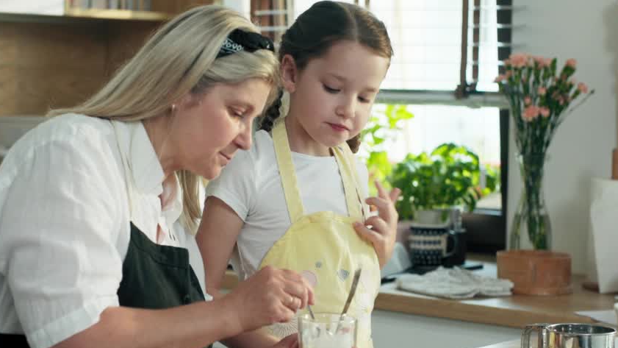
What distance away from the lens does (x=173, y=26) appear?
5.49 feet

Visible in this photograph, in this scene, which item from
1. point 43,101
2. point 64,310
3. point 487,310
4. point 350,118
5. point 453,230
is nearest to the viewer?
point 64,310

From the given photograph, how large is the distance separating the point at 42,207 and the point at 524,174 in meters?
1.79

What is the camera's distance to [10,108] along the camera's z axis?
386 cm

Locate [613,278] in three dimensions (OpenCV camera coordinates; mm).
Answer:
(773, 265, 2892)

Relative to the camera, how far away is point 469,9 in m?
3.41

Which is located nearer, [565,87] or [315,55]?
[315,55]

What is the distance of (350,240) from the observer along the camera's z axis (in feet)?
6.69

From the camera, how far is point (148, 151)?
1644 millimetres

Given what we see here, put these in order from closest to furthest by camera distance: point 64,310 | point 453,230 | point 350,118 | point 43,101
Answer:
point 64,310 < point 350,118 < point 453,230 < point 43,101

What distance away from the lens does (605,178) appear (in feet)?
10.2

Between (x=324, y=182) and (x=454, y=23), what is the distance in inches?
57.5

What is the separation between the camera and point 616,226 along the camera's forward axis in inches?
115

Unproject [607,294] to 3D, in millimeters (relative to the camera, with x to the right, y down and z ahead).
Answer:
(757, 306, 2891)

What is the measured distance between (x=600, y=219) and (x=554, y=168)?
382 millimetres

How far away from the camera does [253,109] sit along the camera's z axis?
1702 millimetres

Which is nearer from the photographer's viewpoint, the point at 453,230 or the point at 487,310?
the point at 487,310

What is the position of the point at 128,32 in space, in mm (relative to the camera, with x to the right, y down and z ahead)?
(-652, -514, 4051)

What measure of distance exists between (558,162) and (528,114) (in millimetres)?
426

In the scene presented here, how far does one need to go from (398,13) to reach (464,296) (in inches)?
43.5

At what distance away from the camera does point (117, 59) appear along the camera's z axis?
161 inches

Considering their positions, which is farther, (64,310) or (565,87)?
(565,87)

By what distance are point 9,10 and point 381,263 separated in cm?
177
